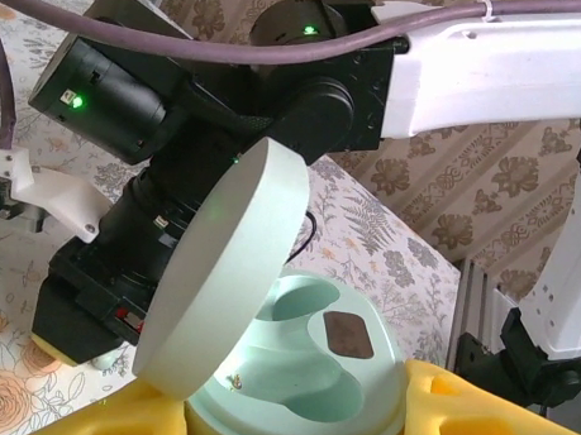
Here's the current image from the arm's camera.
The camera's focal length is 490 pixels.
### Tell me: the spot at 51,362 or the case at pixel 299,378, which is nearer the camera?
The case at pixel 299,378 is nearer.

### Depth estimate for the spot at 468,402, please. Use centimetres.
Roughly 7.4 centimetres from the viewpoint.

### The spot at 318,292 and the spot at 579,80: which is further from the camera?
The spot at 579,80.

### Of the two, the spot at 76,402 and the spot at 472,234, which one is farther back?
My answer is the spot at 472,234.

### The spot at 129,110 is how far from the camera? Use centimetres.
About 23.5 centimetres from the camera.

